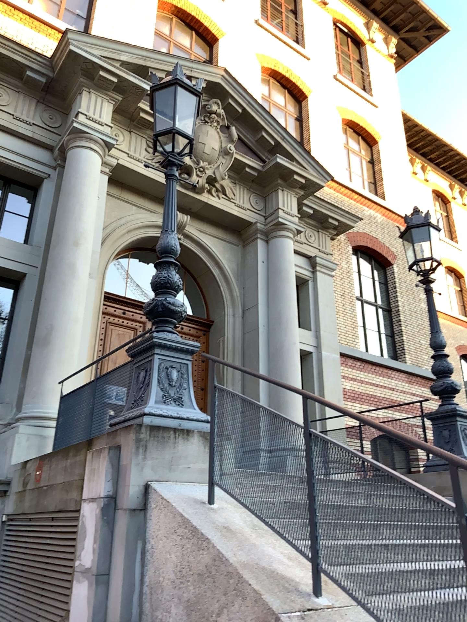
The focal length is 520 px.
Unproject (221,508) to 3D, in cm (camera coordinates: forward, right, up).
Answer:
(332, -7, -131)

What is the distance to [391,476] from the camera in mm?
2184

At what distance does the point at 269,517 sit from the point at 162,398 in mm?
1415

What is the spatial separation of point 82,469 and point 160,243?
6.81 ft

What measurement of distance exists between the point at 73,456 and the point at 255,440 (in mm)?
1731

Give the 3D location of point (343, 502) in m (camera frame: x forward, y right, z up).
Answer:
(2.44, 0.52, -0.94)

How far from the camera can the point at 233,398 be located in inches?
138

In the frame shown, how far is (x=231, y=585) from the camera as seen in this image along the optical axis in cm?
257

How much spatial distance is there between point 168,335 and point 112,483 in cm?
129

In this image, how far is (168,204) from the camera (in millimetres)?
4871

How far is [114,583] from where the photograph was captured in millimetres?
3293

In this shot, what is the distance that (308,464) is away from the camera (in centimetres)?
272

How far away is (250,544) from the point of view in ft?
9.41

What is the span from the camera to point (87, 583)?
3.33 metres

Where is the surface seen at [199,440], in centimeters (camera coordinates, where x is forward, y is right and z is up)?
(389, -25, -102)

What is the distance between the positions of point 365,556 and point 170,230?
11.1ft

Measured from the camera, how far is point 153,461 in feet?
11.8
